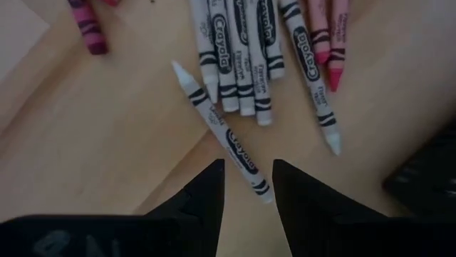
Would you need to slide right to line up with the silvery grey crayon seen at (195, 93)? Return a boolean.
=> false
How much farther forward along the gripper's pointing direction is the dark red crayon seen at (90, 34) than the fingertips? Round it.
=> 2 centimeters
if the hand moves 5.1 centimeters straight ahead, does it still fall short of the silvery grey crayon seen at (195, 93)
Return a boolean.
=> false
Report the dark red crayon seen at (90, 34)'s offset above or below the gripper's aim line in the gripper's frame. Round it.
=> 6 centimeters up
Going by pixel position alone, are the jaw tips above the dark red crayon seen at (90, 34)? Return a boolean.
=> false
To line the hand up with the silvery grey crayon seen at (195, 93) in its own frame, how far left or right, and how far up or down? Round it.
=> 3 centimeters to the left, then 3 centimeters up
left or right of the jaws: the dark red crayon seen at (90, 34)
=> left
